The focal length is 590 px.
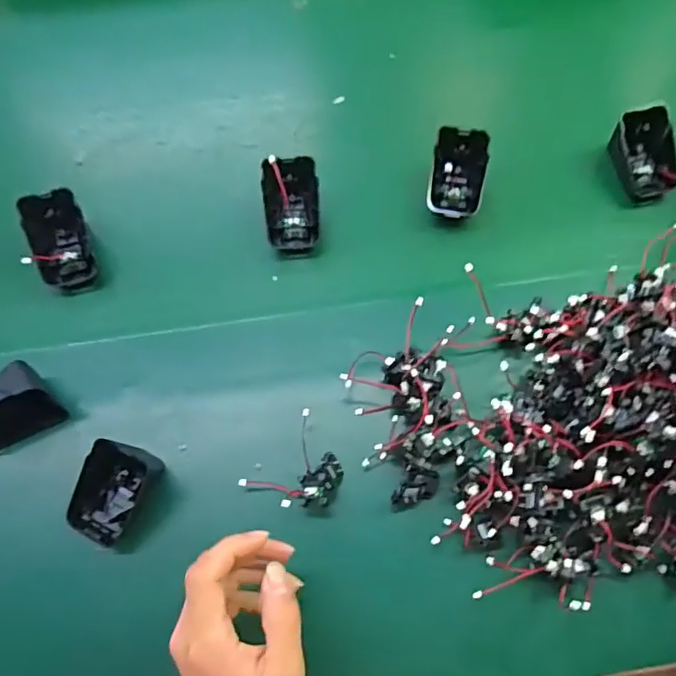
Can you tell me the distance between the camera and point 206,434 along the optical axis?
0.428 m

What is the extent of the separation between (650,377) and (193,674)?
336mm

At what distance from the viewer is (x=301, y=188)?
49.9 cm

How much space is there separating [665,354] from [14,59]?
78.0 centimetres

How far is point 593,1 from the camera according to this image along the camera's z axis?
0.757 meters

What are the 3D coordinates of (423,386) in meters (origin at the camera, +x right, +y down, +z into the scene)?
(0.062, 0.037, 0.414)

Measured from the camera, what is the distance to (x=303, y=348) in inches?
18.19

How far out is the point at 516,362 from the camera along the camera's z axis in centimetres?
44.1

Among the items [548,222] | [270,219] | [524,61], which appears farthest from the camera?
[548,222]

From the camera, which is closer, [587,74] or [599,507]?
[599,507]

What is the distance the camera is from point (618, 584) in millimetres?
377

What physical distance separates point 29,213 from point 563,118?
0.677 meters

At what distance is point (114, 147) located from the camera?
52.1 cm

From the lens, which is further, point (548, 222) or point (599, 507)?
point (548, 222)

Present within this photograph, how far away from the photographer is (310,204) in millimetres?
499

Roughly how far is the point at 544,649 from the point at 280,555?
0.647 ft

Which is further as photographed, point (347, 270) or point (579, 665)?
point (347, 270)

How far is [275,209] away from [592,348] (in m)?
0.267

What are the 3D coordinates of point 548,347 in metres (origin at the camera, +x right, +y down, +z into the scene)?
(0.157, 0.009, 0.430)

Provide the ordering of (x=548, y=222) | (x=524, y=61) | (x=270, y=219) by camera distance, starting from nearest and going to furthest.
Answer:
1. (x=270, y=219)
2. (x=524, y=61)
3. (x=548, y=222)

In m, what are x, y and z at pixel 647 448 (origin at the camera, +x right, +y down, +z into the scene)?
(0.205, 0.074, 0.368)

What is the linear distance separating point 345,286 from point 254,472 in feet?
0.590

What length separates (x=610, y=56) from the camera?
2.589 feet
